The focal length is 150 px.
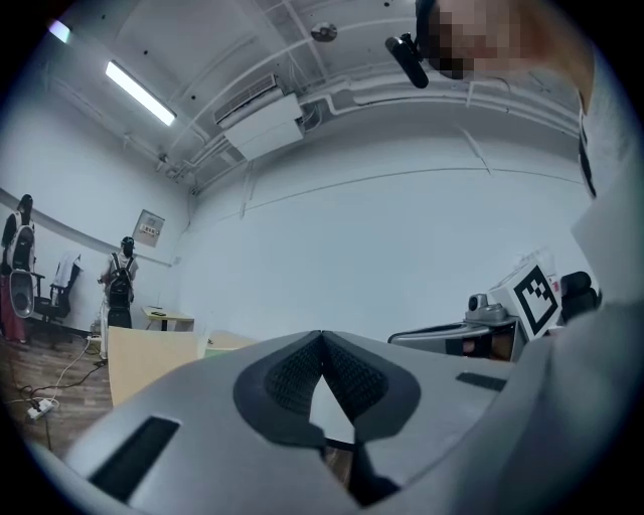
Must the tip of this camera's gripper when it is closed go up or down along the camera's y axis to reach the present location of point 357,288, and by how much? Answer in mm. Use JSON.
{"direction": "down", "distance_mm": 165}

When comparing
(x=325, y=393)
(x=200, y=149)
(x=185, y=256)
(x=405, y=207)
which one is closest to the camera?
(x=325, y=393)

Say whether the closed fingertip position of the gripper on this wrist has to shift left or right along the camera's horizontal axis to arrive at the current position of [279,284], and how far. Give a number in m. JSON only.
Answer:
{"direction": "left", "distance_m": 0.374}

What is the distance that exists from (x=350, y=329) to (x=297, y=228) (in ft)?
3.12

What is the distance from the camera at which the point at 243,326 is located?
4.143 feet

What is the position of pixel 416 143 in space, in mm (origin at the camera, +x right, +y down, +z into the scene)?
(963, -1168, 1209)

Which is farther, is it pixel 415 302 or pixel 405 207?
pixel 405 207

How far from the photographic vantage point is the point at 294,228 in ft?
4.55

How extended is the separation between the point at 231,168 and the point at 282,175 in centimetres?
121.7

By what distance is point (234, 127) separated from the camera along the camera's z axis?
1.32 metres

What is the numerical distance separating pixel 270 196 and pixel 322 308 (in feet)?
4.58

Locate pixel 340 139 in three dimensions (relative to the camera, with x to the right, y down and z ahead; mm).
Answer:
(223, -1445, 1599)

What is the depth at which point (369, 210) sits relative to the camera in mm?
1168

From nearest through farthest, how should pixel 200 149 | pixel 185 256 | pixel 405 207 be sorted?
pixel 405 207, pixel 200 149, pixel 185 256

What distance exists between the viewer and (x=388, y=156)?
1271 millimetres

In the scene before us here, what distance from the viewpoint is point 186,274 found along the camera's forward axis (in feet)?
6.53

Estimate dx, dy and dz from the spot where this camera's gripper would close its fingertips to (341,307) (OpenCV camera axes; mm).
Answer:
(124, 298, 906)

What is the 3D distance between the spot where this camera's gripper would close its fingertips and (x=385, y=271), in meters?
0.97

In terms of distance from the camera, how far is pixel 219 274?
1.62 meters

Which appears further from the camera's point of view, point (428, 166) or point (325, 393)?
point (428, 166)

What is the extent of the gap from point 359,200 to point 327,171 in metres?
0.56

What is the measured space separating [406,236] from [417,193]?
41.0 centimetres

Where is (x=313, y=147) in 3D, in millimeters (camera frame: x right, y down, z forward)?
(-116, -1415, 1725)

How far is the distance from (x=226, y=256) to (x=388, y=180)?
1909mm

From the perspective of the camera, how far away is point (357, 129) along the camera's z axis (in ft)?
5.12

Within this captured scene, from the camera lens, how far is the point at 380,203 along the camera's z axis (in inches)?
45.32

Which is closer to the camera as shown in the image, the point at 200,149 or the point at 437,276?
the point at 437,276
